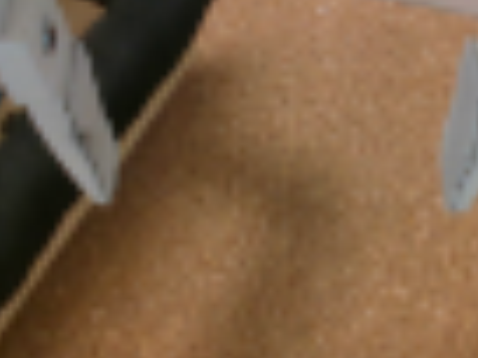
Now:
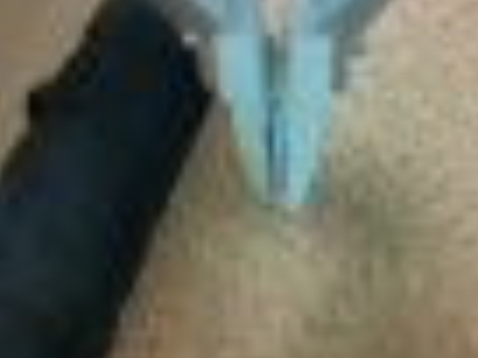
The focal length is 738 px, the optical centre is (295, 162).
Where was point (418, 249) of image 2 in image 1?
[294, 220]
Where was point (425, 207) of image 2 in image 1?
[309, 189]
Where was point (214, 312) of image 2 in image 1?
[134, 246]
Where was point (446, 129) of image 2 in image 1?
[343, 130]
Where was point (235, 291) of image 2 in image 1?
[153, 233]
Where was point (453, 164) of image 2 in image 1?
[339, 159]
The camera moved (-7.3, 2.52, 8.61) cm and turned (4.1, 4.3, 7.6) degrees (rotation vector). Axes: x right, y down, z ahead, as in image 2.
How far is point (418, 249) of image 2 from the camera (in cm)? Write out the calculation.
Same point in image 1: (294, 220)
Lens distortion: small
With the camera's turn undone = (294, 220) rotated by (-4.1, -4.3, -7.6) degrees = (250, 277)
Parallax in x = 250 - 418 = -168 px
Pixels from centre = 250 - 295 = -45 px
Depth = (focal length * move right - pixels from centre * move ahead) / parallax = (738 * (-7.3) - (-45) * 8.61) / (-168) = (-5387.4 - (-387.45)) / (-168) = -4999.95 / (-168) = 29.8 cm
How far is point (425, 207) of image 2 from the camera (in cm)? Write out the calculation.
Same point in image 1: (309, 189)
Lens distortion: small
With the camera's turn undone = (309, 189) rotated by (-4.1, -4.3, -7.6) degrees = (261, 244)
Parallax in x = 261 - 425 = -164 px
Pixels from centre = 261 - 295 = -34 px
Depth = (focal length * move right - pixels from centre * move ahead) / parallax = (738 * (-7.3) - (-34) * 8.61) / (-164) = (-5387.4 - (-292.74)) / (-164) = -5094.66 / (-164) = 31.1 cm
